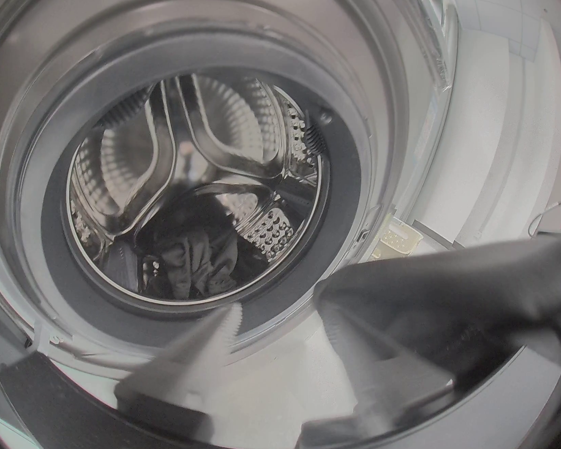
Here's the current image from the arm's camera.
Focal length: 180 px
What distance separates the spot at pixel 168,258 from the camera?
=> 24.9 cm
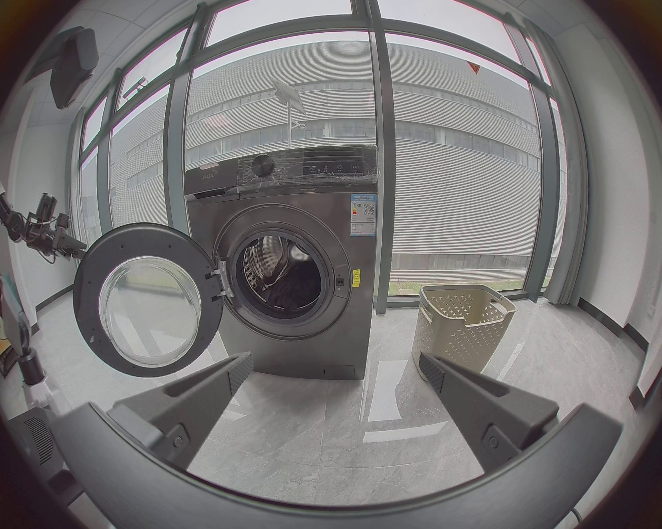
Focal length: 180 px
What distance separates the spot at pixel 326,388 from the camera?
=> 63.5 cm
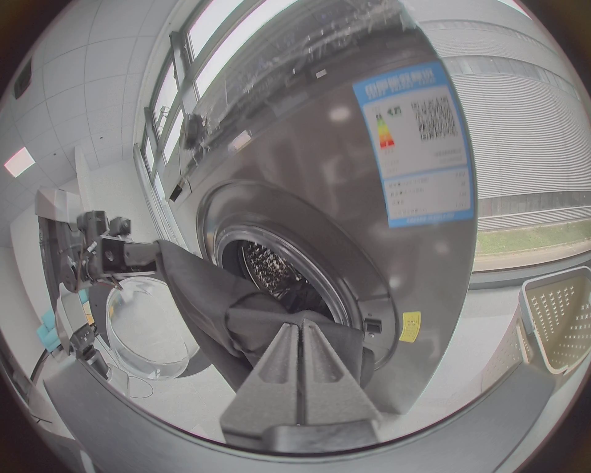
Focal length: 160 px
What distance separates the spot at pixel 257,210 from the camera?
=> 19.9 cm
